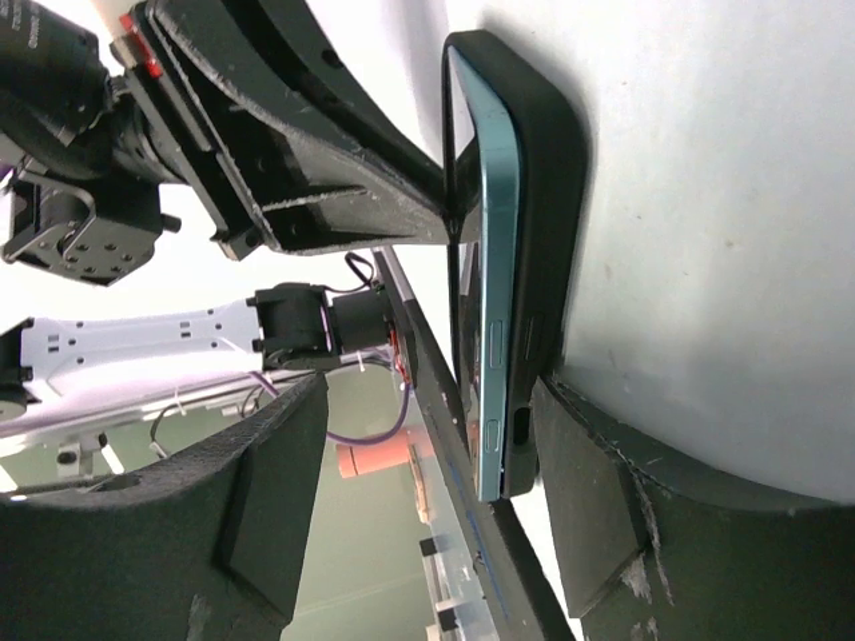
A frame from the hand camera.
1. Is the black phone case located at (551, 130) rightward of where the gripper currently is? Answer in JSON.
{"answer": true}
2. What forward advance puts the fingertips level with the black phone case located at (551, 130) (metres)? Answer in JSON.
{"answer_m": 0.016}
